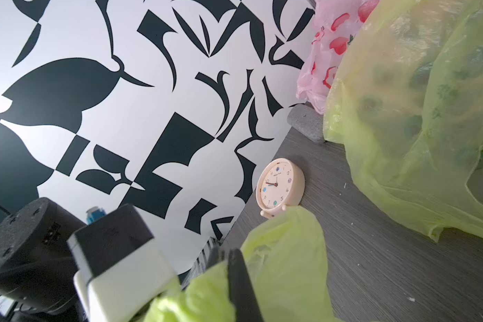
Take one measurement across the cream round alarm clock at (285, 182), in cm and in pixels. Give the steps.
Real size ≈ 13.0 cm
Opposite edges: (256, 197), (303, 173)
Apparent size = √((303 − 256)² + (197 − 173)²) = 53 px
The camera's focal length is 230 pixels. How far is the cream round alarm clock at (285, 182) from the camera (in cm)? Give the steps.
Distance from the camera = focal length × real size / apparent size = 230 × 13.0 / 53 = 56.4 cm
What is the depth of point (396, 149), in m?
0.362
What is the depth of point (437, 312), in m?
0.262
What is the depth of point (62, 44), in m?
0.512
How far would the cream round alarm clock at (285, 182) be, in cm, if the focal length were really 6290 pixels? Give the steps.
Distance from the camera = focal length × real size / apparent size = 6290 × 13.0 / 53 = 1542.8 cm
